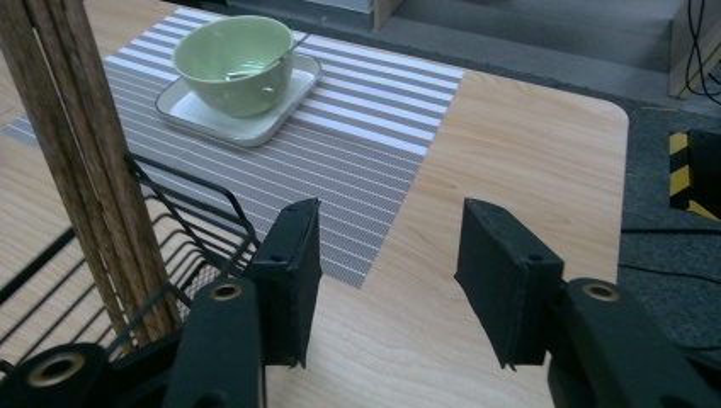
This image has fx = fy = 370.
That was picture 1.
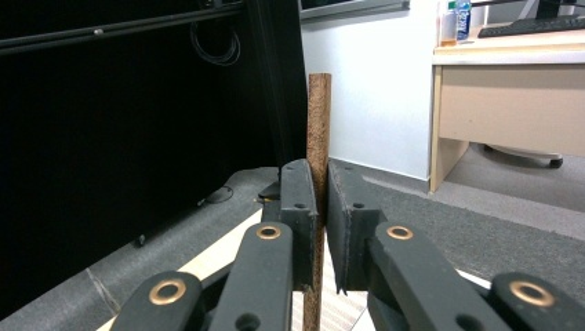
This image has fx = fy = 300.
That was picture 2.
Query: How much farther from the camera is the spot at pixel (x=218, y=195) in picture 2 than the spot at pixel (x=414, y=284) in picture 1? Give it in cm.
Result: 158.2
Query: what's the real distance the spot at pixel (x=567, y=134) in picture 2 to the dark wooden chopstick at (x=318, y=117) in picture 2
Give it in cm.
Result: 141.6
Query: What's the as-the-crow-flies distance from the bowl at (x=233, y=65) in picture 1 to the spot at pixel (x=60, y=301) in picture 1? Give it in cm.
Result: 29.0
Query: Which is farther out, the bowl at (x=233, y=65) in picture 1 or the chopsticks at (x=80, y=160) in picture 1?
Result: bowl
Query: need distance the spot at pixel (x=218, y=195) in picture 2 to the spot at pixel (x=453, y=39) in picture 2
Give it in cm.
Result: 147.8
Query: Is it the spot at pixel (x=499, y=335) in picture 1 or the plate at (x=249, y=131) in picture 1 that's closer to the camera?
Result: spot at pixel (x=499, y=335) in picture 1
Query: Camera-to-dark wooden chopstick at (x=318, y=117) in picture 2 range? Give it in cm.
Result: 9.9
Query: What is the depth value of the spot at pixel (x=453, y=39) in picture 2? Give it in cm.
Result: 126.0
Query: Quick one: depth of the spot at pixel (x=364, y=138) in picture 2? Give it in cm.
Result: 173.6
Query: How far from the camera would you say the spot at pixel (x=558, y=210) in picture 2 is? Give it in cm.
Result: 130.6
